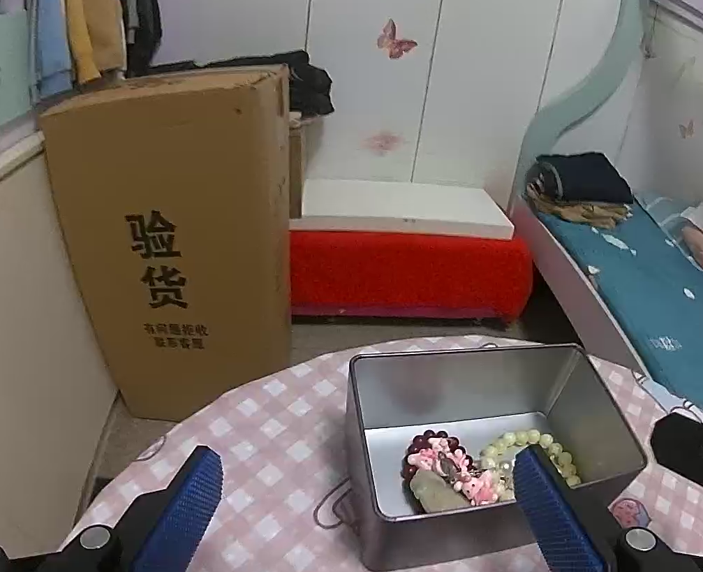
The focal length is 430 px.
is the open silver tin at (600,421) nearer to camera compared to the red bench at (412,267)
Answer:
yes
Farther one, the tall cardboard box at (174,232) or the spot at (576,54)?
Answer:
The farther one is the spot at (576,54).
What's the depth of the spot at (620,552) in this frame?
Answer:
I'd estimate 2.3 inches.
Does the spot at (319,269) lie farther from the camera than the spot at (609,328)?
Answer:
yes
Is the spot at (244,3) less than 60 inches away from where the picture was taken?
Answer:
yes
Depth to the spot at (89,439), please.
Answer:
It's about 34.3 inches away.
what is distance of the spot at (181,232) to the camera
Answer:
Estimated at 30.2 inches.
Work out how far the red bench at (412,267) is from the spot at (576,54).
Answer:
Looks like 38.6 inches.
